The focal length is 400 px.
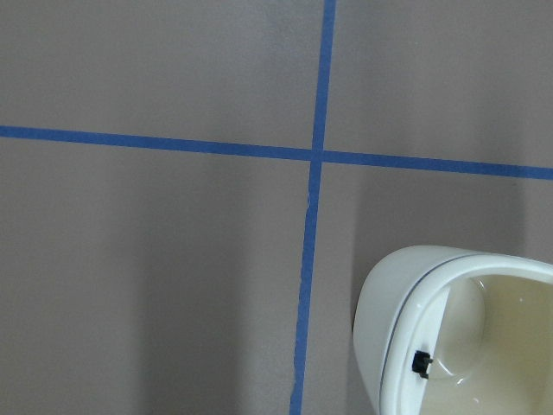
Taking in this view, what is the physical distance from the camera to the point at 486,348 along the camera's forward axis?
332mm

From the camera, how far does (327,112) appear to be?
348 millimetres

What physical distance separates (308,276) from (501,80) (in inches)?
9.40

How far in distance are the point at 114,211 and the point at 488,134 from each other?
0.332m

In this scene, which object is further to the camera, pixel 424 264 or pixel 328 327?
pixel 328 327

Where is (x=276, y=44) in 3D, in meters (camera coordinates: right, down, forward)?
(-0.001, -0.141, 0.349)

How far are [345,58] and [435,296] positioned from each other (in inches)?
8.87

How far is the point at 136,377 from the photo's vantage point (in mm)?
347

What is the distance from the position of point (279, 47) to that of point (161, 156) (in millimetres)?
141

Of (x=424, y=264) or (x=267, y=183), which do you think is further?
(x=267, y=183)

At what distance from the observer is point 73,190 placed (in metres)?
0.350

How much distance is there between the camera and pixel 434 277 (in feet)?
0.702

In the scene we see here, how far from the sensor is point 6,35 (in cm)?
35.4

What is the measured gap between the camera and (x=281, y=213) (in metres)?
0.347

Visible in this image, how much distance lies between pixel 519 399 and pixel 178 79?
38.2 cm

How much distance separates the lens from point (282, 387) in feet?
1.131

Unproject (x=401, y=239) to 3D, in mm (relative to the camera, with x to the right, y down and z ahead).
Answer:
(107, 29, 346)

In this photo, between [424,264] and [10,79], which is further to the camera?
[10,79]

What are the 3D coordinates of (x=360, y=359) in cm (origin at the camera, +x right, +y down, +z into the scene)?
(6.1, 11.2, 29.2)

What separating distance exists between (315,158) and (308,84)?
65mm

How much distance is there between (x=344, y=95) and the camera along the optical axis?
0.348 meters
